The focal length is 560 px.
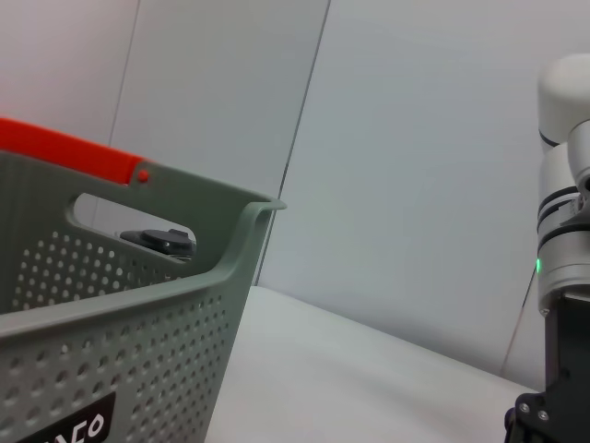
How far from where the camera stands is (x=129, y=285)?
408 millimetres

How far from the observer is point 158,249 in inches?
19.15

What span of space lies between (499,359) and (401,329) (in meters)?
0.140

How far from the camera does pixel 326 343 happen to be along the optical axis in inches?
27.62

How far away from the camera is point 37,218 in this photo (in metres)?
0.426

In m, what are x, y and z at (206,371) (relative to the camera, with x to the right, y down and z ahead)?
(-0.046, 0.081, 0.312)

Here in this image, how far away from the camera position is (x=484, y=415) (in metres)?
0.609

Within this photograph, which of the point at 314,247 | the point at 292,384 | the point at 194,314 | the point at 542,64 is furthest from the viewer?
the point at 314,247

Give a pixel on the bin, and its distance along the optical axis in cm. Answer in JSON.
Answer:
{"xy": [139, 315], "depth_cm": 22.5}

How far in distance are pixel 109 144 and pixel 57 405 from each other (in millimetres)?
378

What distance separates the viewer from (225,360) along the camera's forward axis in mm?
341

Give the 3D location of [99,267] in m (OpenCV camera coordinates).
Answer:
(-0.140, 0.031, 0.416)

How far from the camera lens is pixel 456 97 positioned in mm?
793

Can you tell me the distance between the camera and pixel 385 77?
82.0cm

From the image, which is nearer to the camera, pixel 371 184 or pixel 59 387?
pixel 59 387

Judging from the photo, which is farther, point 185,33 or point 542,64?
point 542,64

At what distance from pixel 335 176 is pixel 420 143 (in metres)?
0.135

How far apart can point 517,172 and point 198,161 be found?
435 millimetres
